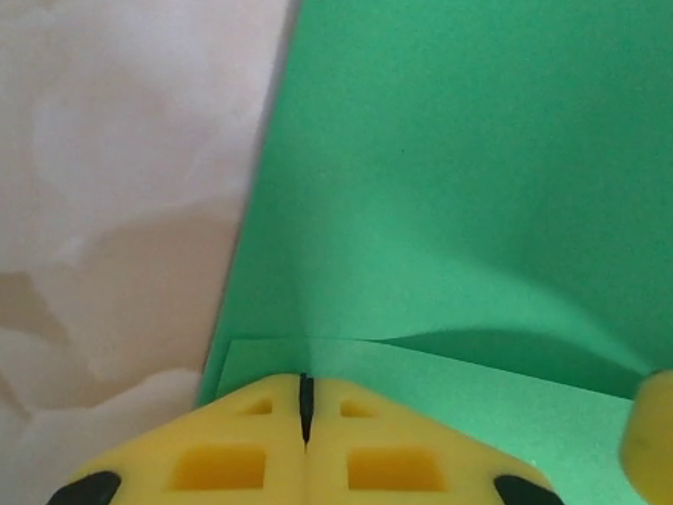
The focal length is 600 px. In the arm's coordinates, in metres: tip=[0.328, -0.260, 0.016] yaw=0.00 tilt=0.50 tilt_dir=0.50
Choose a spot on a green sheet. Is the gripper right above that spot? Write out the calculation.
Green sheet: at (531, 169)
Spot straight below the gripper: (301, 403)
Error right in the image ≈ 0.044 m
Error up in the image ≈ 0.034 m
Image right, in the arm's axes = (cos(yaw), sin(yaw)) = (cos(0.00), sin(0.00)) = (1.000, 0.000)
Image up, in the arm's axes = (-sin(yaw), cos(yaw)) = (0.000, 1.000)
Move = error right × image right + error up × image up = 0.044 × (1.000, 0.000) + 0.034 × (0.000, 1.000) = (0.044, 0.034) m
Target = tip + move = (0.328, -0.260) + (0.044, 0.034) = (0.372, -0.226) m
Length of the move = √(0.044² + 0.034²) = 0.056 m
Lined up (within 0.02 m)? 0.056 ≥ 0.02, so no
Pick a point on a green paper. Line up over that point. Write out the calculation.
Green paper: at (562, 429)
Spot straight below the gripper: (301, 403)
Error right in the image ≈ 0.056 m
Error up in the image ≈ -0.019 m
Image right, in the arm's axes = (cos(yaw), sin(yaw)) = (cos(0.00), sin(0.00)) = (1.000, 0.000)
Image up, in the arm's axes = (-sin(yaw), cos(yaw)) = (0.000, 1.000)
Move = error right × image right + error up × image up = 0.056 × (1.000, 0.000) + (-0.019) × (0.000, 1.000) = (0.056, -0.019) m
Target = tip + move = (0.328, -0.260) + (0.056, -0.019) = (0.384, -0.279) m
Length of the move = √(0.056² + (-0.019)²) = 0.059 m
Already lined up (within 0.02 m)? 0.059 ≥ 0.02, so no
